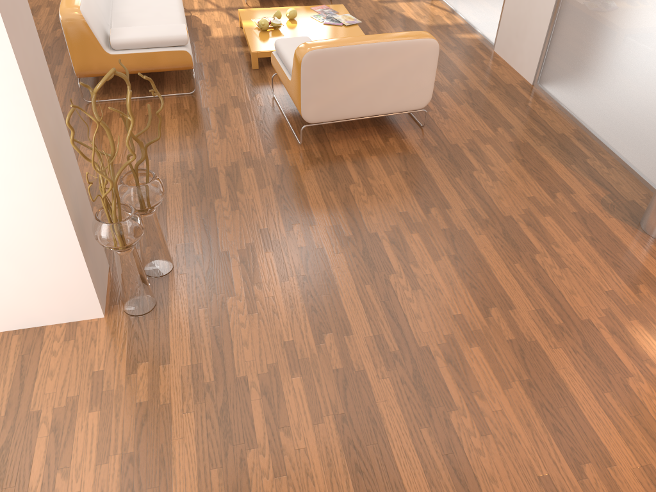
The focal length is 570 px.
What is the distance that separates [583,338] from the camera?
8.41 feet

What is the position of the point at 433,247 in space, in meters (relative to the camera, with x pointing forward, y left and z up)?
(3.01, -0.56, -0.01)

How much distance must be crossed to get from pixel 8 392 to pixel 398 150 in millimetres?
2577

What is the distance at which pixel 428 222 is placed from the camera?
3.17 metres

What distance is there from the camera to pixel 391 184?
11.3 feet

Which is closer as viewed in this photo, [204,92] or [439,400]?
[439,400]

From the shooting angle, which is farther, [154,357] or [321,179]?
[321,179]

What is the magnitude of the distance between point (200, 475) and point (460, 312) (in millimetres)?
1349

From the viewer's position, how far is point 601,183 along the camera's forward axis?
3.51 metres

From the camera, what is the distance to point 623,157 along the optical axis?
3.68 metres

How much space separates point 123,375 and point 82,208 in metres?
0.73

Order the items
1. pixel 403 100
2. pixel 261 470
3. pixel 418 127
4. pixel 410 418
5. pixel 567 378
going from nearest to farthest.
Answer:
pixel 261 470
pixel 410 418
pixel 567 378
pixel 403 100
pixel 418 127

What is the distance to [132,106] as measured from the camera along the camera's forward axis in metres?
4.10

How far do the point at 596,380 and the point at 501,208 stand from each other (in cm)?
120

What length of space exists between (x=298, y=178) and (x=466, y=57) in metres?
2.35

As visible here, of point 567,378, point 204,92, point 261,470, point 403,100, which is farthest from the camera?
point 204,92

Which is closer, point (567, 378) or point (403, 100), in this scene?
point (567, 378)

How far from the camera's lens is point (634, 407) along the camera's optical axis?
7.54ft

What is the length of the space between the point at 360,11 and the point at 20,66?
452cm

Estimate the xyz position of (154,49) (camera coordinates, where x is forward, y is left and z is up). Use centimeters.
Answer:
(401, 123, 139)

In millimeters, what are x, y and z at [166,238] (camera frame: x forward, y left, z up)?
(3006, 853, 39)

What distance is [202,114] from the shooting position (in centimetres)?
404

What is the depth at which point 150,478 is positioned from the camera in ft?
6.63
